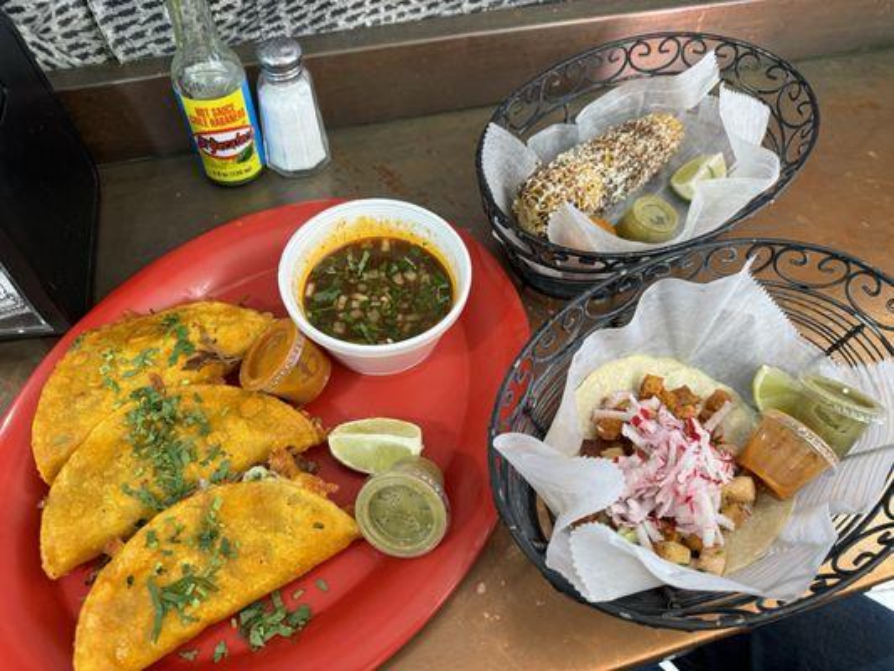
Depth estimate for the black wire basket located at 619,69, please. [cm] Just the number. 76.3
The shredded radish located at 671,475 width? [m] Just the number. 0.073
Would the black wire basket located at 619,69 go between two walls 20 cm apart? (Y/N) Y
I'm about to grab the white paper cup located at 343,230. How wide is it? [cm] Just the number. 11.5
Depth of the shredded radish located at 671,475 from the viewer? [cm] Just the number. 56.4
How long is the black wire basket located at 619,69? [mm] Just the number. 242
